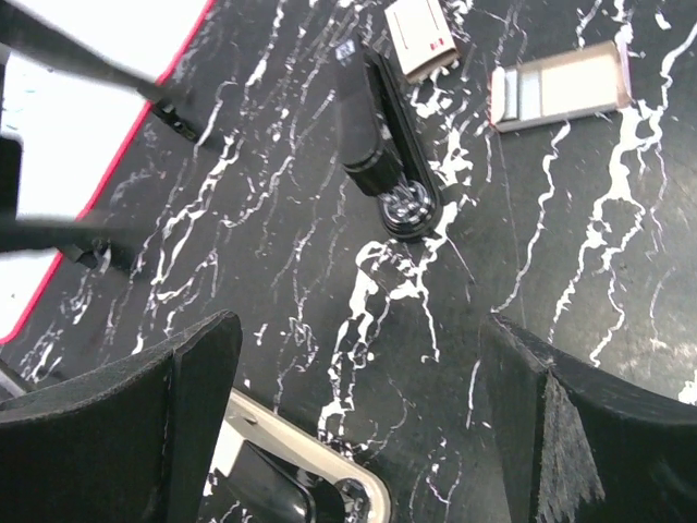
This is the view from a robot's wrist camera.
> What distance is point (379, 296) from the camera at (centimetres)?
Estimated at 29.6 centimetres.
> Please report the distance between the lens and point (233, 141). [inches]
Somewhere near 16.7 inches.
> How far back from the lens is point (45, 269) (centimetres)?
I'd say 44.3 centimetres.
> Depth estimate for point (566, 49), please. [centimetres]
Close to 27.8 centimetres.
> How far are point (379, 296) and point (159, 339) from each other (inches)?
That's roughly 8.0 inches.
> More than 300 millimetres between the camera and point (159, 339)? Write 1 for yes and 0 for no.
1
